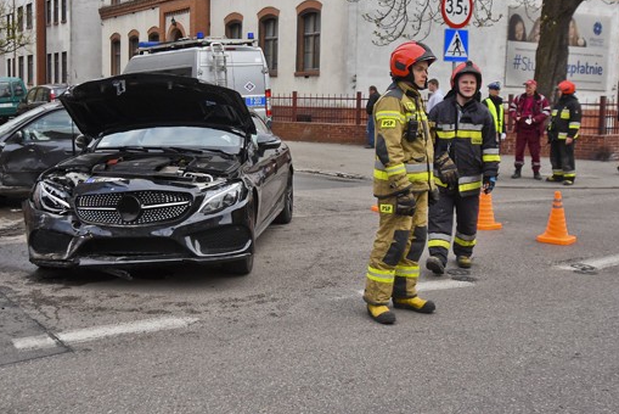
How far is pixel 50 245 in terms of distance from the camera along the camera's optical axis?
5969 mm

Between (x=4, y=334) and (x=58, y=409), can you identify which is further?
(x=4, y=334)

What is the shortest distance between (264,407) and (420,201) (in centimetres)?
226

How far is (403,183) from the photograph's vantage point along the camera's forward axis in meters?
5.03

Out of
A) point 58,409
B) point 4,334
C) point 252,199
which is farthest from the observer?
point 252,199

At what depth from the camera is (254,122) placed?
26.0 feet

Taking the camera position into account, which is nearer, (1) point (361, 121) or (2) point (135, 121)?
(2) point (135, 121)

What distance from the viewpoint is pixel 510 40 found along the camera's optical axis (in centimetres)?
2699

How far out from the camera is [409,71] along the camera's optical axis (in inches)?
205

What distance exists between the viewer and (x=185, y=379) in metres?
4.14

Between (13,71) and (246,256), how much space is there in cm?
5310

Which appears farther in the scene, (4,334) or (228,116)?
(228,116)

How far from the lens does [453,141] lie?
6.86 m

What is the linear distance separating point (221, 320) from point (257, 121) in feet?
12.1

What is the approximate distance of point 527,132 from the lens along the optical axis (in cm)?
1498

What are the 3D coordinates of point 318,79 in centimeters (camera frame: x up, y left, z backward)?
(417, -28, -2454)

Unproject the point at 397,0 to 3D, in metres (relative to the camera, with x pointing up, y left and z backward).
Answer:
(6.62, -2.81, -24.00)

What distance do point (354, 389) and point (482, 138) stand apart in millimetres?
3480

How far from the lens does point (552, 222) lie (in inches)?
337

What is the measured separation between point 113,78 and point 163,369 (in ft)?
11.0

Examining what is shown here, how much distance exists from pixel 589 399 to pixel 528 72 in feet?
82.5

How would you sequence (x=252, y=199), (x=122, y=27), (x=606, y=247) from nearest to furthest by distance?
(x=252, y=199)
(x=606, y=247)
(x=122, y=27)

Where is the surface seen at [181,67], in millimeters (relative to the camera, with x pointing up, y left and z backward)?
(3229, 2963, -17191)
